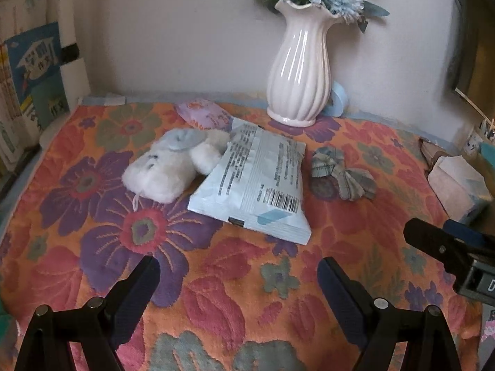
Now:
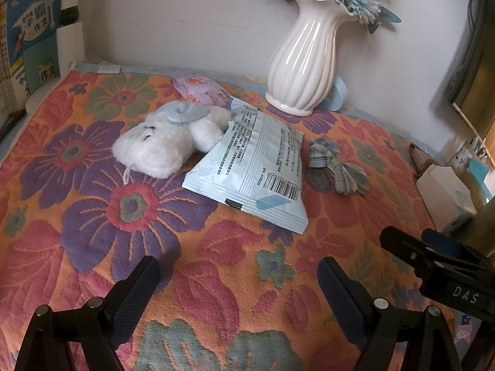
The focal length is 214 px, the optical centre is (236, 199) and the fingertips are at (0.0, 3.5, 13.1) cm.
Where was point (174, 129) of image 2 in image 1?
[175, 156]
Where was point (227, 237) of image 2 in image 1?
[232, 253]
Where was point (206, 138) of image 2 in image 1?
[205, 161]
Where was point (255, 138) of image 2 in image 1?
[253, 156]
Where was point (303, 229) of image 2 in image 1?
[307, 240]
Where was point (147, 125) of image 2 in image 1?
[151, 154]
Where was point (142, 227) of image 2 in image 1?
[153, 249]
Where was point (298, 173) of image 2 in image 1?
[298, 185]
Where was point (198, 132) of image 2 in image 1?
[198, 156]
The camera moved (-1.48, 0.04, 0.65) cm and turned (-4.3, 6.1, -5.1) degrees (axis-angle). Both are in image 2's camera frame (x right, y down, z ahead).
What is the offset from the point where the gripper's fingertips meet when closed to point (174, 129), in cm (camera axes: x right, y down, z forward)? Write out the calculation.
In image 1: (175, 156)
Lens distortion: small
With the camera's turn undone = (175, 156) rotated by (4.3, -6.1, 5.1) degrees = (153, 130)
Disparity in x = 153 - 174 = -21 px
Pixels from centre = 153 - 236 = -83 px
Depth = (focal length * move right - pixels from centre * move ahead) / disparity = (214 * (-1.48) - (-83) * 0.65) / (-21) = (-316.72 - (-53.95)) / (-21) = -262.77 / (-21) = 12.5 cm
Right of the camera ≈ -3.9 cm
Down from the camera ≈ -4.4 cm
Offset = (right, down, depth) - fingertips = (-3.9, -4.4, 12.5) - (0.0, 3.5, 13.1) = (-3.9, -7.9, -0.6) cm
Between the fingers? no
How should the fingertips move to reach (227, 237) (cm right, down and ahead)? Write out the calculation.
In image 1: (232, 253)
Lens distortion: small
With the camera's turn undone = (232, 253) rotated by (4.3, -6.1, 5.1) degrees = (205, 235)
Disparity in x = 205 - 227 = -22 px
Pixels from centre = 205 - 236 = -31 px
Depth = (focal length * move right - pixels from centre * move ahead) / disparity = (214 * (-1.48) - (-31) * 0.65) / (-22) = (-316.72 - (-20.15)) / (-22) = -296.57 / (-22) = 13.5 cm
Right of the camera = (x - centre x) * depth / focal length = (227 - 236) * 13.5 / 214 = -0.6 cm
Down from the camera = (y - centre y) * depth / focal length = (237 - 199) * 13.5 / 214 = 2.4 cm
Offset = (right, down, depth) - fingertips = (-0.6, 2.4, 13.5) - (0.0, 3.5, 13.1) = (-0.6, -1.1, 0.4) cm
Between the fingers? maybe
